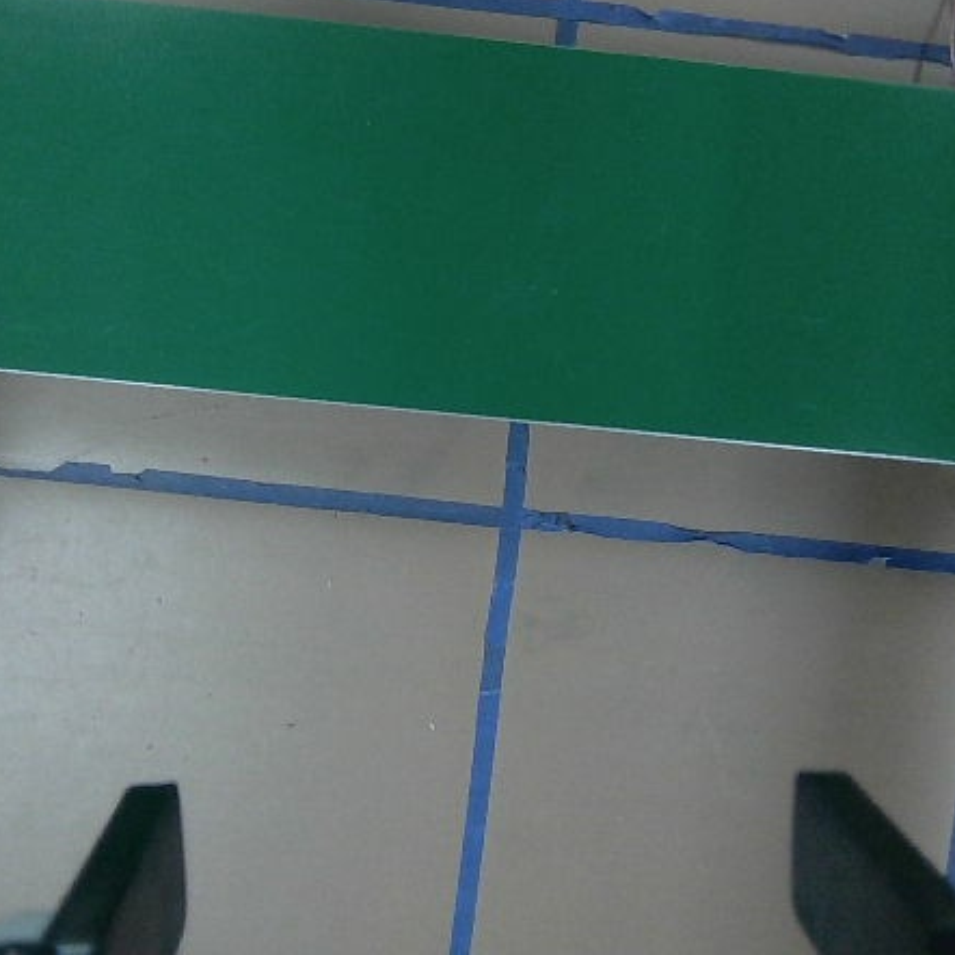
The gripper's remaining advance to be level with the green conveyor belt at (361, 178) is 257 millimeters.
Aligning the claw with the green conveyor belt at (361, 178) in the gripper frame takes 30 millimeters to the left and 133 millimeters up.
